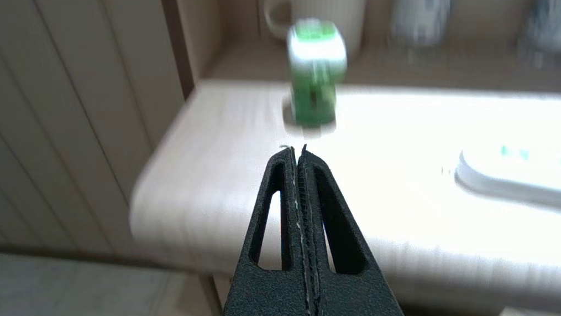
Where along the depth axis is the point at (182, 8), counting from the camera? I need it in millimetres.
Looks like 405 millimetres.
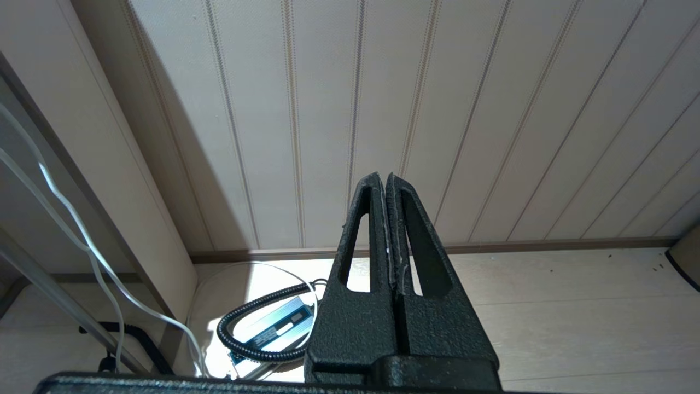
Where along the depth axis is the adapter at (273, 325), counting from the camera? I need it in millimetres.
Looks like 792 millimetres.
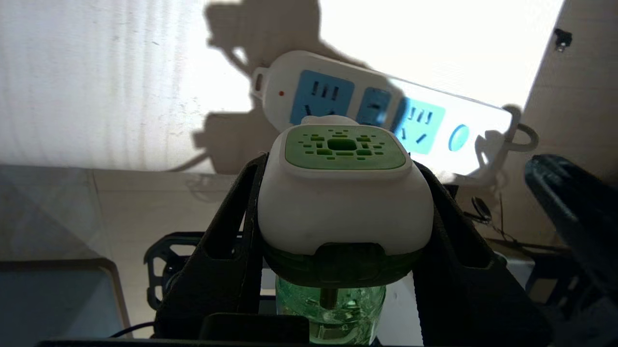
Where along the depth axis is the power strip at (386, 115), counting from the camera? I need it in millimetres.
Looks like 216 millimetres.
